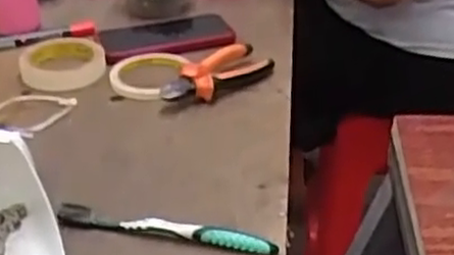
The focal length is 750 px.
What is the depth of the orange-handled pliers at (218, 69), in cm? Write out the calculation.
Edge pixels: (169, 102), (269, 58)
Real span across the view ≈ 12.0 cm
Span in the image = √((269 − 169)² + (102 − 58)²) = 109 px
Distance from the camera = focal length × real span / span in the image = 750 × 12.0 / 109 = 82.6 cm
